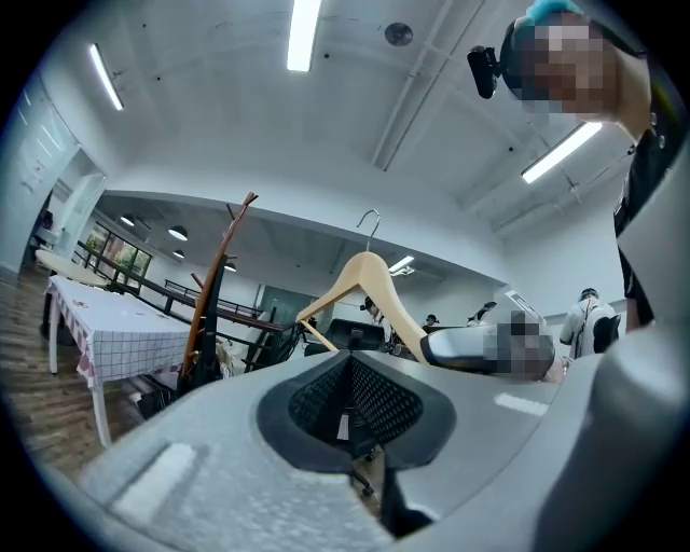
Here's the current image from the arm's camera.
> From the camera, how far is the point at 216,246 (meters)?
4.96 m, roughly.
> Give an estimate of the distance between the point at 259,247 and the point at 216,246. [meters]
Best guess: 1.84 m.
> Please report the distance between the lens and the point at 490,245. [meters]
Around 2.32 m.
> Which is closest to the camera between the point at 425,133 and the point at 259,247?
The point at 425,133 sits closer.
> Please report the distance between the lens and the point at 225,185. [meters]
The camera is 1.60 m from the point at 225,185.
